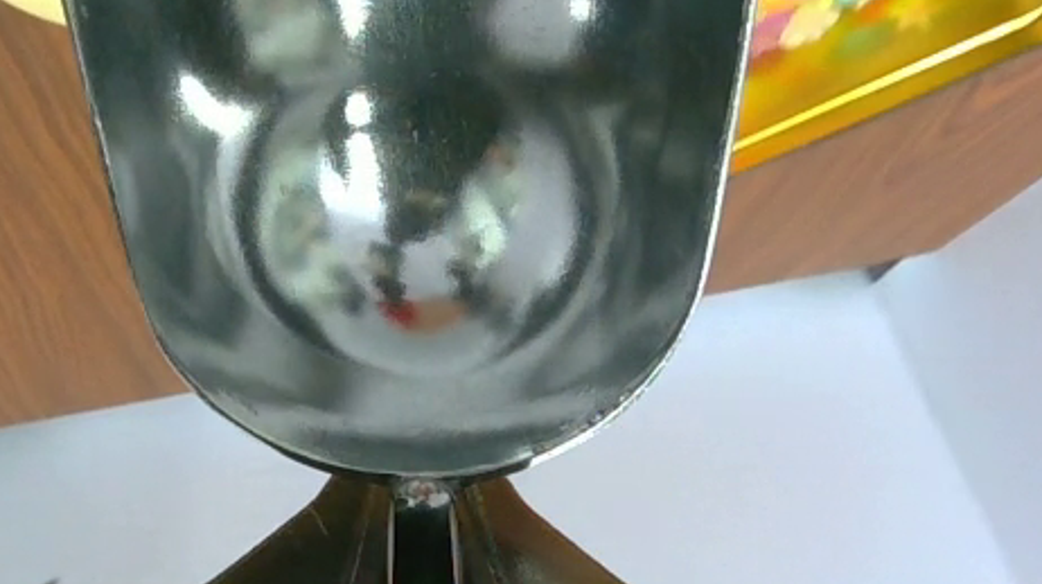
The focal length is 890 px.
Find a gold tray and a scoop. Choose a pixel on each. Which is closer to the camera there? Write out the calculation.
Gold tray: at (907, 43), depth ≈ 30.6 cm
Scoop: at (411, 32), depth ≈ 7.8 cm
Comparison: 7.8 < 30.6
Closer: scoop
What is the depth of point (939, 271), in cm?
68.0
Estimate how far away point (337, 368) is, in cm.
9.4
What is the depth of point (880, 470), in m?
0.669
